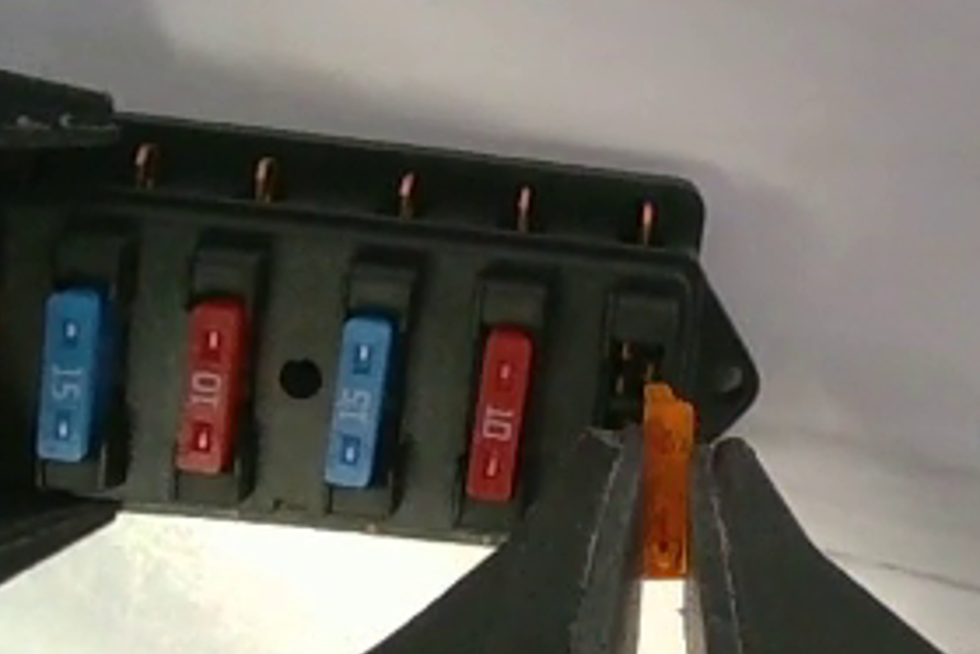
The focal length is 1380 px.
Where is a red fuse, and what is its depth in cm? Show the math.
Location: (495, 431)
Edge pixels: (488, 502), (511, 329)
Apparent span = √((511 − 488)² + (502 − 329)²) = 175 px
Physical span ≈ 2.1 cm
Depth = focal length × physical span / apparent span = 1380 × 2.1 / 175 = 16.6 cm
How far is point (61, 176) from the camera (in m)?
0.16
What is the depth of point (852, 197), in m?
0.19
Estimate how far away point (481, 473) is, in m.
0.16
